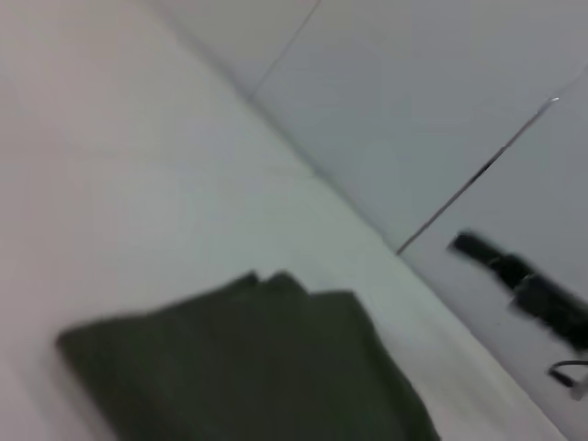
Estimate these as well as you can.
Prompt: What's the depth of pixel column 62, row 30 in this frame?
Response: 667 millimetres.

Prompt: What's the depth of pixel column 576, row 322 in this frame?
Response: 506 millimetres.

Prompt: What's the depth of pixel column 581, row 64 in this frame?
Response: 729 millimetres.

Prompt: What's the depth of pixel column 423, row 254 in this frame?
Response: 839 millimetres.

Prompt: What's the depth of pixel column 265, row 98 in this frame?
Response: 948 millimetres.

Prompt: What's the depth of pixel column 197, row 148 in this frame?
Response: 653 millimetres.

